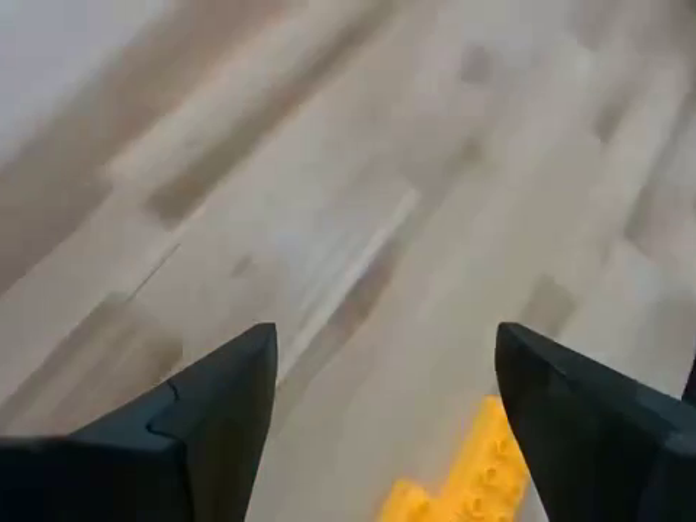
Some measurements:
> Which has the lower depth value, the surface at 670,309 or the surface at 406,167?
surface at 406,167
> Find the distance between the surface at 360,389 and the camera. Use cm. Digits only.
24.6
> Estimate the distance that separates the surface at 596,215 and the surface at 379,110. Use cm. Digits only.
18.1
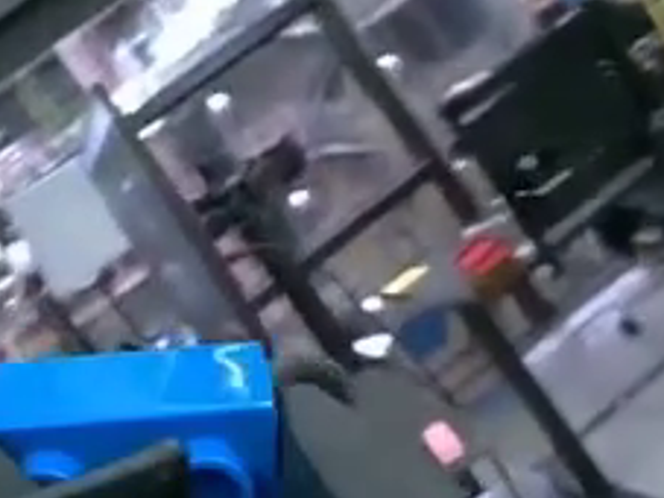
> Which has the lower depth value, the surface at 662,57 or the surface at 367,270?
surface at 662,57
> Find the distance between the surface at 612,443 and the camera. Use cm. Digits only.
304.1
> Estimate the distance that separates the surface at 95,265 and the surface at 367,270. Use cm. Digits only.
106.4
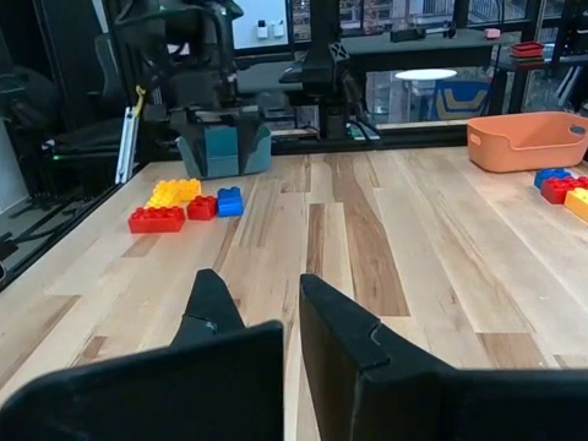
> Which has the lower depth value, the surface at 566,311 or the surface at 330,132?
surface at 566,311
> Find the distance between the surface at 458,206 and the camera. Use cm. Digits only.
51.0
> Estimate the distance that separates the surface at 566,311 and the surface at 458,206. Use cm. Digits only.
20.2
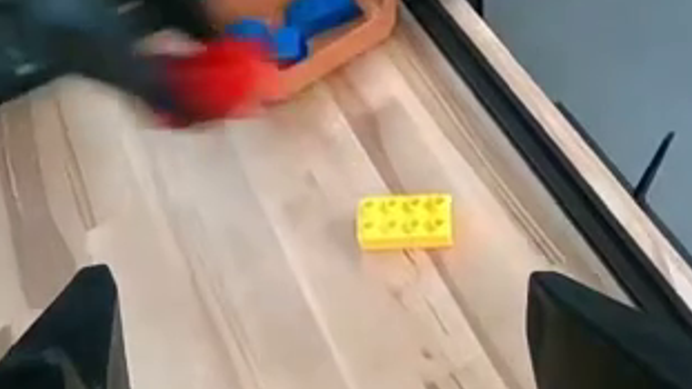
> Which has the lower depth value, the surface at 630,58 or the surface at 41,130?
surface at 41,130
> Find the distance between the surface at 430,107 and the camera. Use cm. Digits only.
56.4
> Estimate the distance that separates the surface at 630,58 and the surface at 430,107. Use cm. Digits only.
120.9
